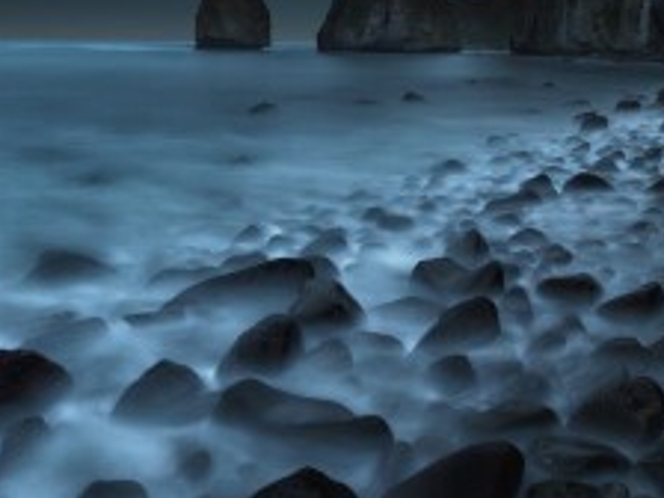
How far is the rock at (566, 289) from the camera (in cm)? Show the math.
Opposite edges: (538, 293), (601, 287)
Physical size: about 35.6 cm
Apparent size = sqrt((601 - 538)^2 + (293 - 287)^2) = 63 px
Focal length: about 740 px
Distance from the camera = focal length * physical size / apparent size = 740 * 35.6 / 63 = 418.2 cm
